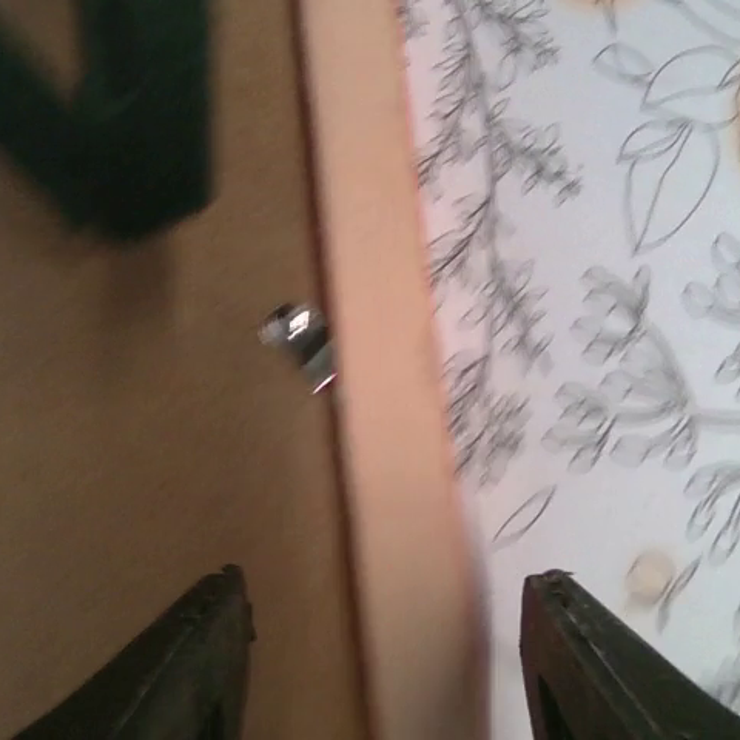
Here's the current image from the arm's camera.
State the gripper-frame displacement from the fingertips to the small metal clip.
Answer: Left by 0.016 metres, up by 0.028 metres, forward by 0.036 metres
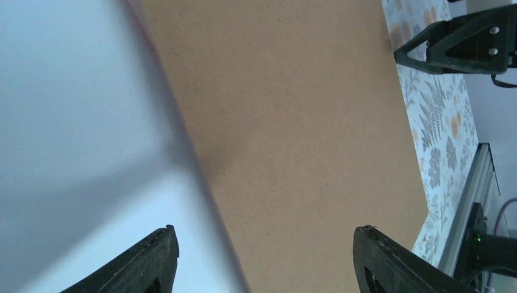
State the gripper-frame displacement from the fingertips to the brown backing board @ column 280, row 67.
Answer: Right by 0.012 metres, up by 0.042 metres, forward by 0.125 metres
